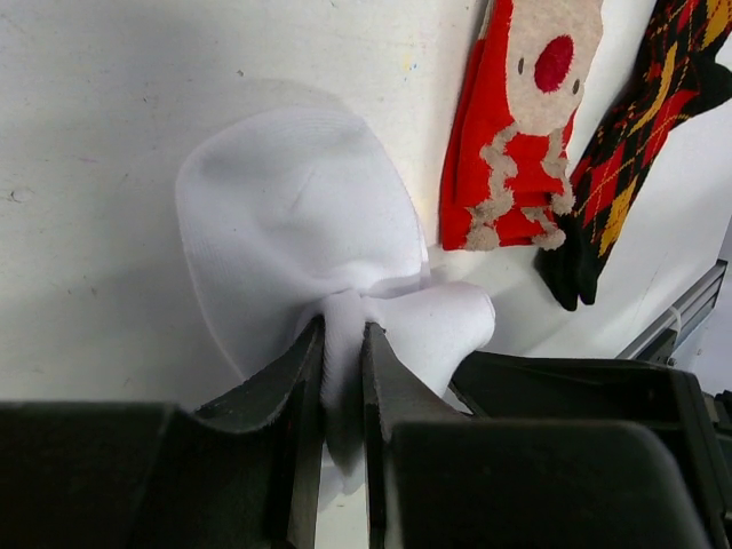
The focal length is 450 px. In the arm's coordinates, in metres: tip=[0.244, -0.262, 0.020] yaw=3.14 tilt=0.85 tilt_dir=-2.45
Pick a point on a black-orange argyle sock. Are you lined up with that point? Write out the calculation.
Black-orange argyle sock: pixel (682, 82)
Where the gripper would land if it went straight down: (320, 315)
Gap right in the image ≈ 0.262 m
Gap up in the image ≈ 0.083 m
Image right, in the arm's axes = (cos(yaw), sin(yaw)) = (cos(3.14), sin(3.14)) = (-1.000, 0.002)
Image up, in the arm's axes = (-sin(yaw), cos(yaw)) = (-0.002, -1.000)
Move = gap right × image right + gap up × image up = 0.262 × (-1.000, 0.002) + 0.083 × (-0.002, -1.000) = (-0.262, -0.082) m
Goal = tip + move = (0.244, -0.262) + (-0.262, -0.082) = (-0.018, -0.344) m
Distance to move = √((-0.262)² + (-0.082)²) = 0.275 m
Lined up (within 0.02 m)? 0.275 ≥ 0.02, so no
